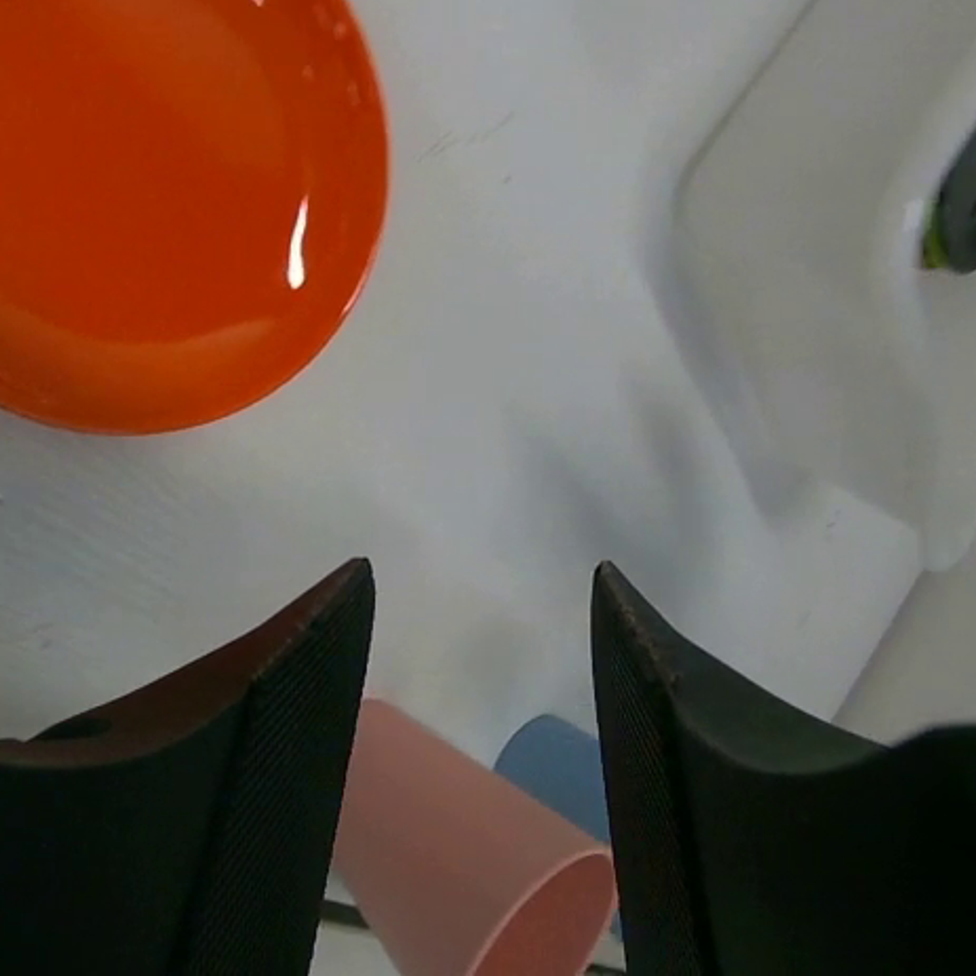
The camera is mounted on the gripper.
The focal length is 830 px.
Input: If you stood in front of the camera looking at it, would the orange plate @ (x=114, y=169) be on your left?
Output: no
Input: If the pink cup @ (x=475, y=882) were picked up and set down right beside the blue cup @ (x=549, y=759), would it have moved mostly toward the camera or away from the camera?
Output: away from the camera
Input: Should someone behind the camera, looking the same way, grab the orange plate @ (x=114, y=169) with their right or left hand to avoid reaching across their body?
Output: left
